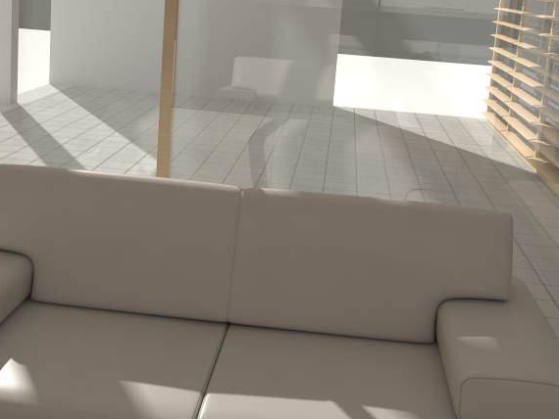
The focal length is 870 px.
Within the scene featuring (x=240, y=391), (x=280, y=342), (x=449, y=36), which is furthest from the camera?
(x=449, y=36)

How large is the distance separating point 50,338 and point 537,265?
6.73 feet

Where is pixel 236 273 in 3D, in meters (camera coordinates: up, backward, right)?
(-0.21, -2.82, -0.14)

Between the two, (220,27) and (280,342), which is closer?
(280,342)

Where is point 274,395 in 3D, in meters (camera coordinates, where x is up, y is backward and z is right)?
(-0.50, -2.41, -0.02)

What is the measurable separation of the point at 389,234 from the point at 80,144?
61.2 inches

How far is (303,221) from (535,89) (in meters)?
1.27

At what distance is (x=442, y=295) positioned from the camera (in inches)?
110

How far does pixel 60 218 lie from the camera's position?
2863mm

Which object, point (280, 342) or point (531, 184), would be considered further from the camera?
point (531, 184)

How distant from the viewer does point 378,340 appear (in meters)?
2.81

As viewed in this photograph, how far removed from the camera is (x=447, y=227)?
2809mm

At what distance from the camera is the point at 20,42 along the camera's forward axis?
362 cm

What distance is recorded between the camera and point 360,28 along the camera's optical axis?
11.4 ft

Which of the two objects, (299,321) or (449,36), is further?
(449,36)

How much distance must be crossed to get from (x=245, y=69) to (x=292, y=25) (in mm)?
265

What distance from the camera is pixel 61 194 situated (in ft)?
9.44

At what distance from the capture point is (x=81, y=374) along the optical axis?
7.95 ft

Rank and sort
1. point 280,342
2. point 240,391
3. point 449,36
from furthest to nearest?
point 449,36 > point 280,342 > point 240,391

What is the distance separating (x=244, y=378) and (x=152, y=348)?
318 mm

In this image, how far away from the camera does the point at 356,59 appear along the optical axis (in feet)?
11.5

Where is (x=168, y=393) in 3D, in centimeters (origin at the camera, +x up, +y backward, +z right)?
(-49, -237, -30)

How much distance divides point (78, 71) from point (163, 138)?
18.0 inches
